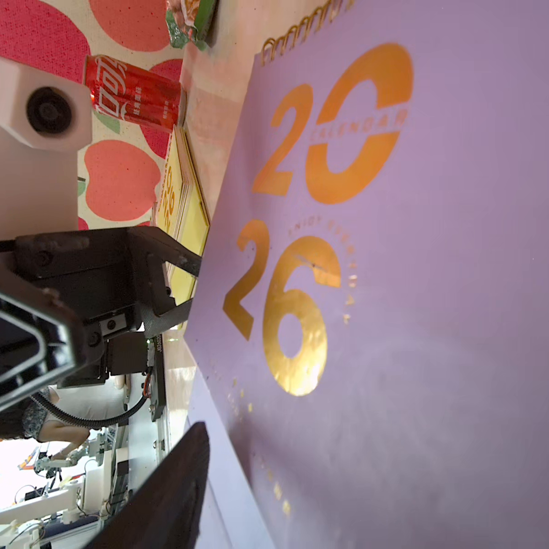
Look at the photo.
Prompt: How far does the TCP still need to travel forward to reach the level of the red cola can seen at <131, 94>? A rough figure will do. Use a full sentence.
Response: The axial distance from the jaws to the red cola can seen at <131, 94> is 0.37 metres.

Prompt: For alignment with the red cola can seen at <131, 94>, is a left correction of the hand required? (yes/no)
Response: Yes

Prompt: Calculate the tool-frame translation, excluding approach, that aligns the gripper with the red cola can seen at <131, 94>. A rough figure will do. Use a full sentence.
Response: The sideways and vertical offset from the gripper's axis to the red cola can seen at <131, 94> is 0.21 metres left and 0.09 metres up.

